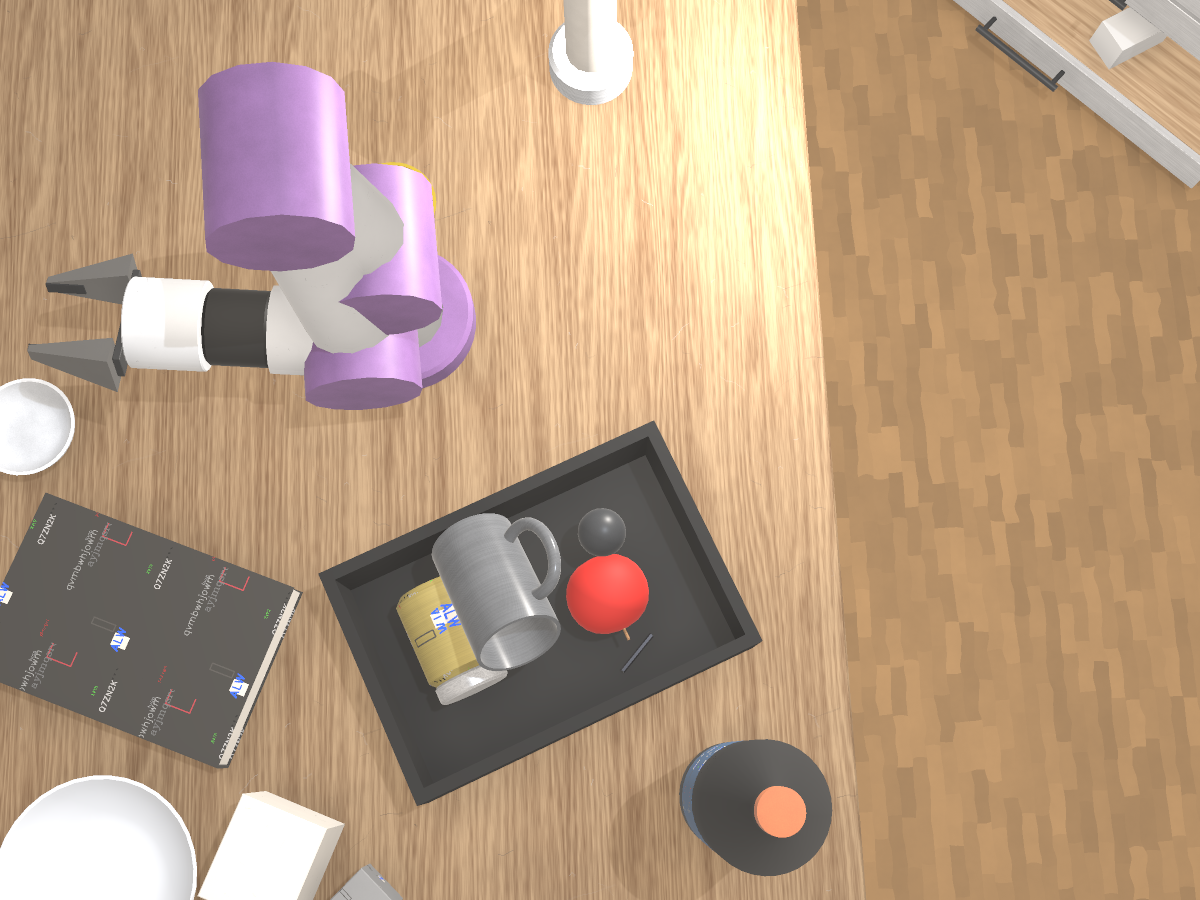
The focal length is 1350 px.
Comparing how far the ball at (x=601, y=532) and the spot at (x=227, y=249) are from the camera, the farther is the ball at (x=601, y=532).
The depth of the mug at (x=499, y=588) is 1022 mm.
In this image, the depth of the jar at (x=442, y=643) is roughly 1082 mm.
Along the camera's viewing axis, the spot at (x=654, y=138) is 1250 mm out.
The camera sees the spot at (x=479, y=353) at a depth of 1205 mm.
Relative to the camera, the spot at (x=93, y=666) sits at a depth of 1110 mm.
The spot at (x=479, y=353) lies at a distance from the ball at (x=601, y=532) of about 220 mm.
